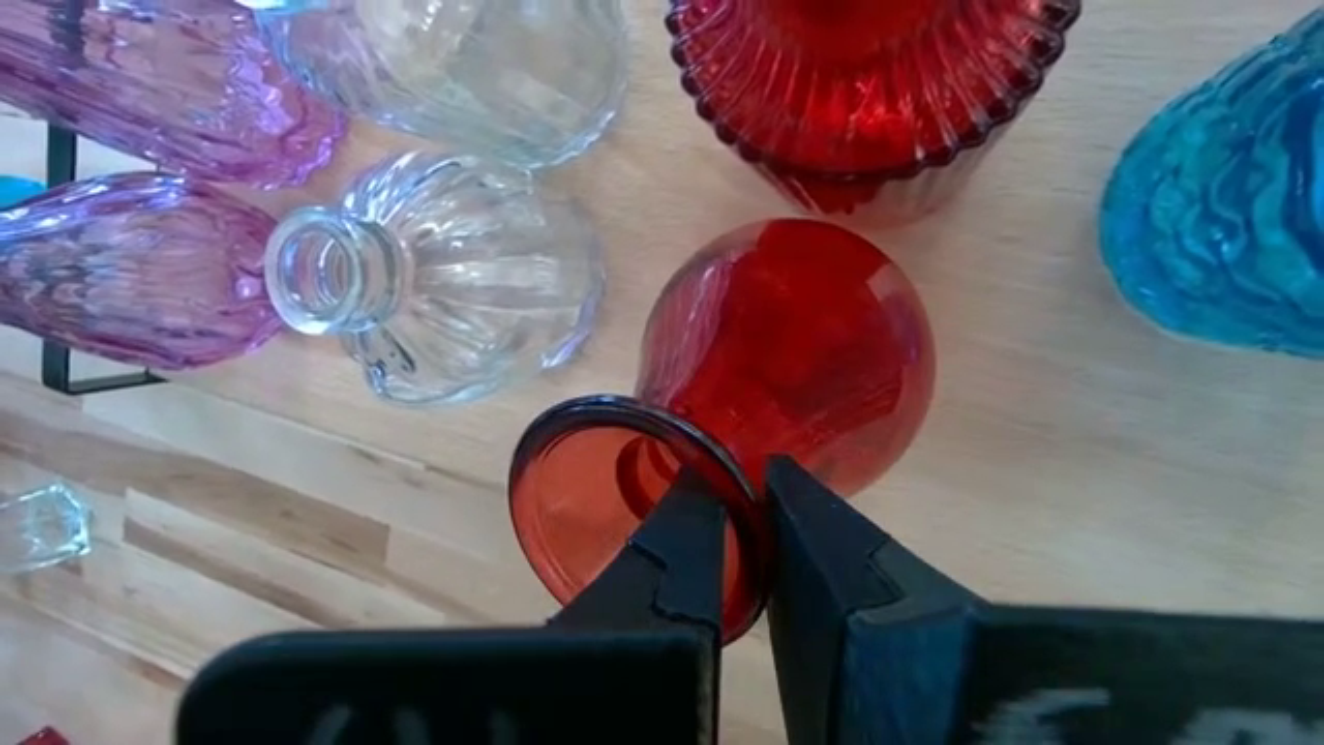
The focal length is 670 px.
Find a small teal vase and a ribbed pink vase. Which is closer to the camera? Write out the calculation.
Small teal vase: pixel (1211, 230), depth ≈ 11.1 cm
Ribbed pink vase: pixel (131, 249), depth ≈ 18.2 cm
Depths: 11.1 < 18.2
Answer: small teal vase
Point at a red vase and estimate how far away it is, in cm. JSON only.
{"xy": [857, 92], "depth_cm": 9.5}
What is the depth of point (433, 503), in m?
0.41
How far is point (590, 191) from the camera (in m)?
0.20
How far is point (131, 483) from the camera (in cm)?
48.6
